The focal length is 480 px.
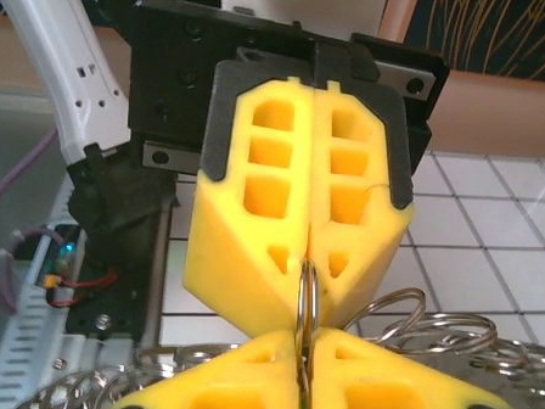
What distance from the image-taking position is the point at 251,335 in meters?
0.11

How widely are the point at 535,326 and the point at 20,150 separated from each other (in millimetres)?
659

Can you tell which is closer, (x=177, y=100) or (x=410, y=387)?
(x=410, y=387)

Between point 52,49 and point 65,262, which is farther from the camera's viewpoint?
point 65,262

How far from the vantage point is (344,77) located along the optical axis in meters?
0.13

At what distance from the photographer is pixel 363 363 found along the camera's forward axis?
0.250ft

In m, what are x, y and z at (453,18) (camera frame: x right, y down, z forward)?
(0.272, -0.279, 0.696)

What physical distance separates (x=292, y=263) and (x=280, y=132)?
0.112 ft

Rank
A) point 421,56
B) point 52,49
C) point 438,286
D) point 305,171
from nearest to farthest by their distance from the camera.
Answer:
1. point 305,171
2. point 421,56
3. point 52,49
4. point 438,286

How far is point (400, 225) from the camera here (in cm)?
10.8

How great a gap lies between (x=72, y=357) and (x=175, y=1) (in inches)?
15.11

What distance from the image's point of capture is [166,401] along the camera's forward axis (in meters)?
0.07

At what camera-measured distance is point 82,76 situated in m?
0.40

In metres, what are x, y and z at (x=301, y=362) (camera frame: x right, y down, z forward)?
(0.005, 0.026, 0.080)

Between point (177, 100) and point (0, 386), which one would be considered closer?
point (177, 100)

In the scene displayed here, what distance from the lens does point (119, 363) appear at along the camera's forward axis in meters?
0.44

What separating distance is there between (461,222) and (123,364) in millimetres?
462

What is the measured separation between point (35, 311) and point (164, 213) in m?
0.17

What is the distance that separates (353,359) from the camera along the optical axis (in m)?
0.08

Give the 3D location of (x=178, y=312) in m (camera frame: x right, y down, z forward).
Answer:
(-0.092, 0.106, 0.484)

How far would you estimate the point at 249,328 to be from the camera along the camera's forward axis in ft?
0.35

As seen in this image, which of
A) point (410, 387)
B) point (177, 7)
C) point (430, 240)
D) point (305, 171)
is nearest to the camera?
point (410, 387)

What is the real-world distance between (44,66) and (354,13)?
327mm
